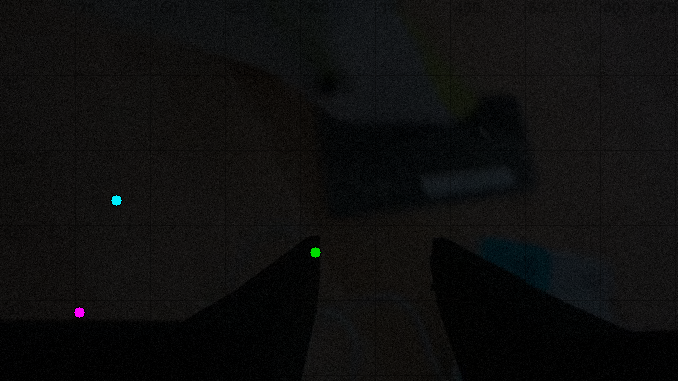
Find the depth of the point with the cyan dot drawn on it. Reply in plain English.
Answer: From where the picture was taken, the point with the cyan dot drawn on it is about 20.5 cm away.
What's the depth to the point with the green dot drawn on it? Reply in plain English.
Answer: The point with the green dot drawn on it sits 9.2 cm from the camera.
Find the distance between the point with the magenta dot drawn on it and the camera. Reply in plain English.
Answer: Along the camera's viewing axis, the point with the magenta dot drawn on it is 19.3 cm out.
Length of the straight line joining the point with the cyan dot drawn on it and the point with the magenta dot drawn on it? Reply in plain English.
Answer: The distance from the point with the cyan dot drawn on it to the point with the magenta dot drawn on it is 6.6 cm.
